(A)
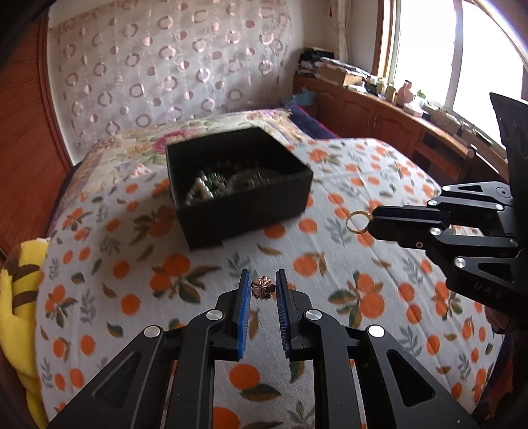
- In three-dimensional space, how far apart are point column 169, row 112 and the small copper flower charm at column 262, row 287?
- 206.8 cm
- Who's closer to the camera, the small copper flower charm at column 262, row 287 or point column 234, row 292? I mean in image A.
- point column 234, row 292
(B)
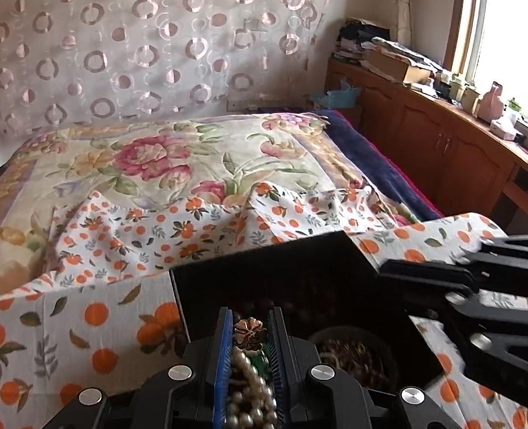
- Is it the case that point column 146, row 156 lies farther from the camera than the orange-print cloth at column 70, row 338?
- yes
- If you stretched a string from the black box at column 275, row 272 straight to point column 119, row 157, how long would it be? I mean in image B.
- 92.3 cm
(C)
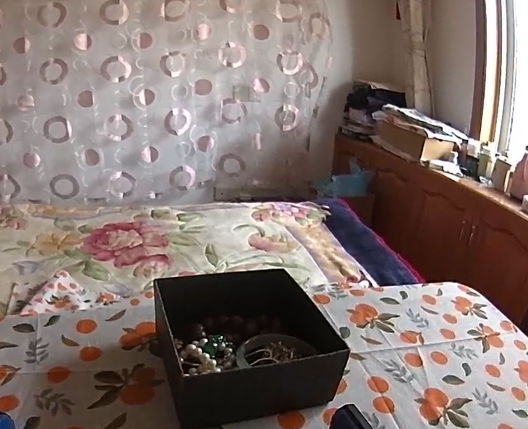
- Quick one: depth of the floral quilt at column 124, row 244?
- 112.4 cm
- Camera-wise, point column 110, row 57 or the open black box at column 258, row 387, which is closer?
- the open black box at column 258, row 387
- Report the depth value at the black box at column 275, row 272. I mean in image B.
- 19.9 cm
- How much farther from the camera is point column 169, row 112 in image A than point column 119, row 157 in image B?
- 72.8 cm
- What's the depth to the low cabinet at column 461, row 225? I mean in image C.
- 154.1 cm
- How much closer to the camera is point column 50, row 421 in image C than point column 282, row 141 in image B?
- 87.7 cm
